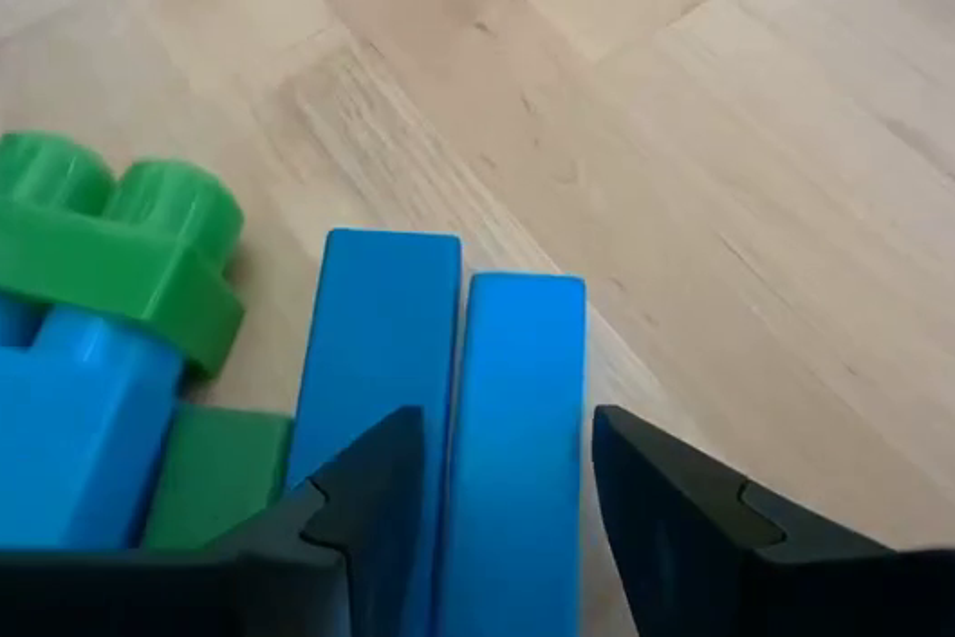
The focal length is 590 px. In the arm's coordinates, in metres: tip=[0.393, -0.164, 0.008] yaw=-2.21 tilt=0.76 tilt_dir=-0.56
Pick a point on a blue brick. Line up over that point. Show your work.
Blue brick: pixel (519, 433)
Going straight down, the gripper lands at: (512, 430)
Offset right in the image ~ 0.001 m
Offset up in the image ~ -0.001 m
Image right, in the arm's axes = (cos(yaw), sin(yaw)) = (cos(-2.21), sin(-2.21)) = (-0.597, -0.803)
Image up, in the arm's axes = (-sin(yaw), cos(yaw)) = (0.803, -0.597)
Move = offset right * image right + offset up * image up = 0.001 * (-0.597, -0.803) + (-0.001) * (0.803, -0.597) = (-0.001, 0.000) m
New position = tip + move = (0.393, -0.164) + (-0.001, 0.000) = (0.392, -0.164) m
Length of the move = sqrt((-0.001)**2 + 0.000**2) = 0.001 m
Lined up before moving (within 0.02 m)? 0.001 < 0.02, so yes
